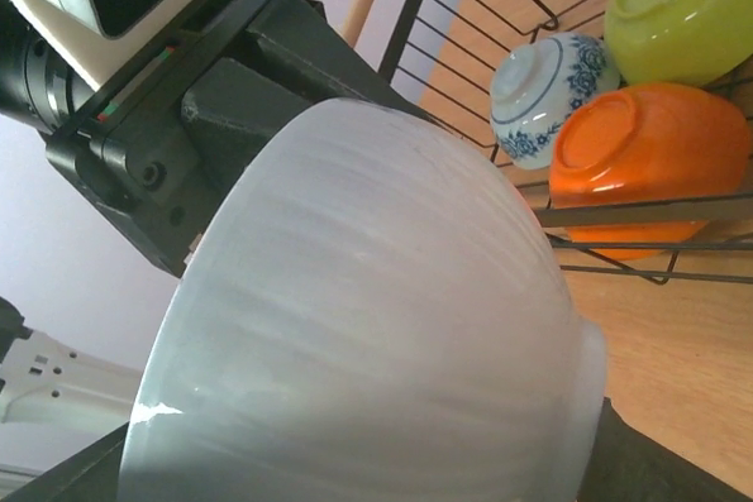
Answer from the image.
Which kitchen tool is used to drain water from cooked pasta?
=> A colander
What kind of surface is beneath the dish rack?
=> A light wood-look surface
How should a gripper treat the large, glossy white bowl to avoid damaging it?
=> Grip it firmly but gently, and set it down slowly so it doesn't chip.
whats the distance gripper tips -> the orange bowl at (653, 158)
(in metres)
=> 0.244
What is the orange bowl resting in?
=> A black wire rack
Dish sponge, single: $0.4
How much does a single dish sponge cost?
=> A single dish sponge costs $0.4.
